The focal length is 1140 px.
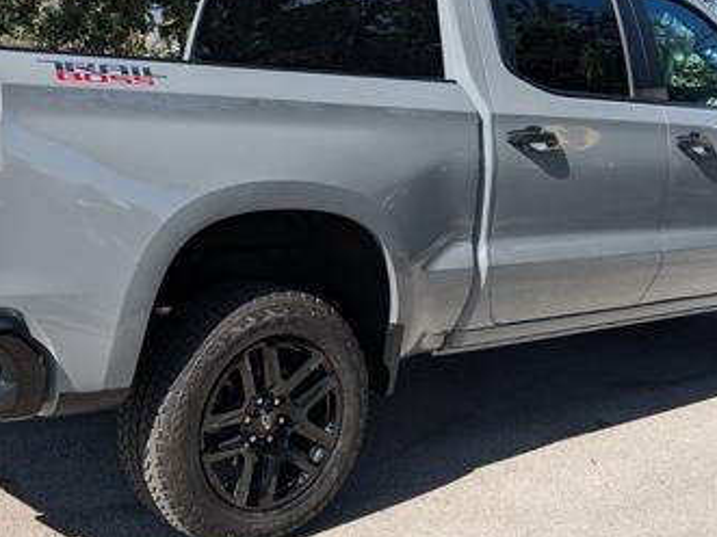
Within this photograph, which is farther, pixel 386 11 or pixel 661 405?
pixel 661 405

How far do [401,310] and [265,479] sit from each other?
73cm

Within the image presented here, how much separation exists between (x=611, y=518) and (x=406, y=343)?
3.27 feet

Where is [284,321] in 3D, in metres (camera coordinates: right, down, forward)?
(-0.23, 0.17, 3.59)

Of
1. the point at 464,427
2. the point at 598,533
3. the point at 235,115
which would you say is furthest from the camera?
the point at 464,427

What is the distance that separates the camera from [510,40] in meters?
4.25

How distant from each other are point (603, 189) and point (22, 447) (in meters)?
2.51

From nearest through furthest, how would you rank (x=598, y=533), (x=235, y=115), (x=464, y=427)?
(x=235, y=115), (x=598, y=533), (x=464, y=427)

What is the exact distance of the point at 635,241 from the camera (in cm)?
471

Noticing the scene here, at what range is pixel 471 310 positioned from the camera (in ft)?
13.7

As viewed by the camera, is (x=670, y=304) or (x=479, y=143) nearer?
(x=479, y=143)

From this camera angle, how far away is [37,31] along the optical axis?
36.7 ft

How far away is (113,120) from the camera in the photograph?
310 centimetres

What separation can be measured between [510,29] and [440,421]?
180 cm

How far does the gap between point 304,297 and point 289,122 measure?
58 centimetres

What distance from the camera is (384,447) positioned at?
475 cm

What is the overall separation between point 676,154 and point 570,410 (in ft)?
4.35

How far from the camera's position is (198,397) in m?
3.42

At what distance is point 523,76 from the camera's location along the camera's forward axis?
425 cm

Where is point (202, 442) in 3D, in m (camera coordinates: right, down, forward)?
(-0.48, 0.54, 3.51)

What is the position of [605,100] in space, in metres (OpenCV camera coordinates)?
(0.99, -0.67, 4.56)

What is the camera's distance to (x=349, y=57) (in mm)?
4463

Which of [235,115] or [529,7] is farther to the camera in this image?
[529,7]
